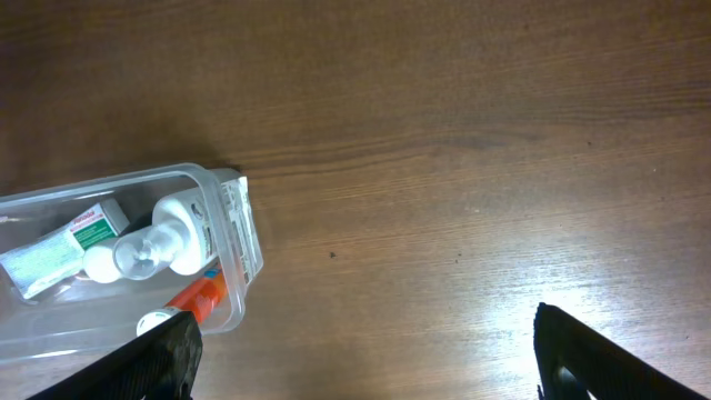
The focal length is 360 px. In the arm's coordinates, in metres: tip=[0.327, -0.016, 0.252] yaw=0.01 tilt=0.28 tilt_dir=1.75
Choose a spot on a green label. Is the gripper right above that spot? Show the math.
Green label: pixel (100, 227)
Going straight down, the gripper lands at: (366, 194)
Gap right in the picture: about -0.245 m
Gap up in the picture: about -0.029 m
Picture right, in the arm's axes = (cos(yaw), sin(yaw)) = (cos(0.01), sin(0.01)) = (1.000, 0.010)
Picture up, in the arm's axes = (-sin(yaw), cos(yaw)) = (-0.010, 1.000)
Move = gap right * picture right + gap up * picture up = -0.245 * (1.000, 0.010) + (-0.029) * (-0.010, 1.000) = (-0.245, -0.031) m
New position = tip + move = (0.327, -0.016) + (-0.245, -0.031) = (0.082, -0.047) m
Length of the move = sqrt((-0.245)^2 + (-0.031)^2) = 0.247 m
Lined up (within 0.02 m)? 0.247 >= 0.02, so no
